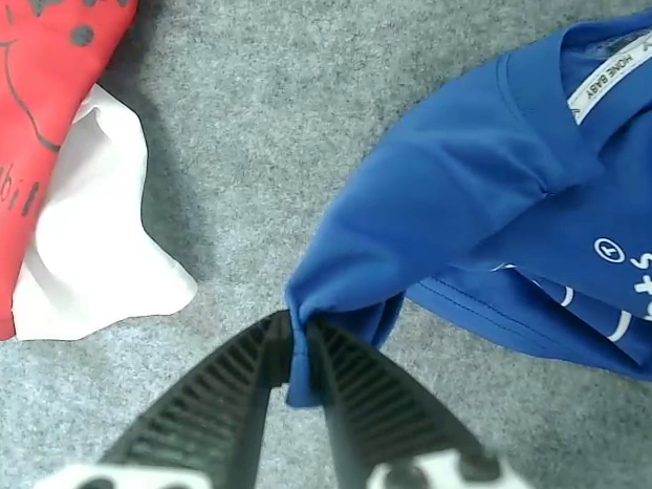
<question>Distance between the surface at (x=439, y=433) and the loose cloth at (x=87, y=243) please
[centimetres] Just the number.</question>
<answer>20.6</answer>
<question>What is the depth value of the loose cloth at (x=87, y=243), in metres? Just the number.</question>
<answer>0.234</answer>
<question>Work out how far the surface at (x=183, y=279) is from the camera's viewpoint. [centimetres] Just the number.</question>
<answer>23.3</answer>
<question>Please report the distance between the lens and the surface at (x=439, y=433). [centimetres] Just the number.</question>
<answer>8.5</answer>
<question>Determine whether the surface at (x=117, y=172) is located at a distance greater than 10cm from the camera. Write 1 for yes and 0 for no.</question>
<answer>1</answer>
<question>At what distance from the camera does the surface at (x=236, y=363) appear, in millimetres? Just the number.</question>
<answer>107</answer>
